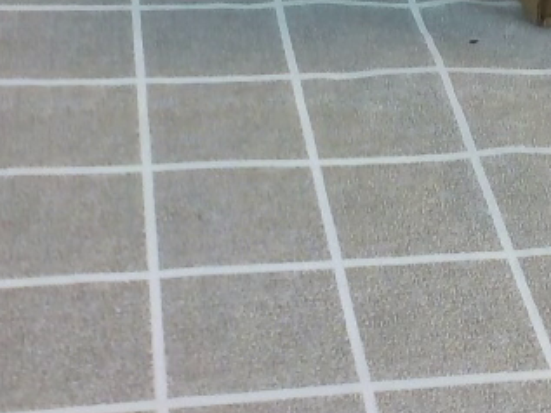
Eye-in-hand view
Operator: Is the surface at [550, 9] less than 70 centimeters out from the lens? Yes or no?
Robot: yes
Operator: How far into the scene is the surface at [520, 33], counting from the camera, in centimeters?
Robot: 36.9
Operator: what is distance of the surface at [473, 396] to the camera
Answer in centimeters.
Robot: 26.0
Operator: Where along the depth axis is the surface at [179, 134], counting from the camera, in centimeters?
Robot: 32.2
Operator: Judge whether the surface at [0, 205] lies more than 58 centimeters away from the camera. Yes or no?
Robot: no
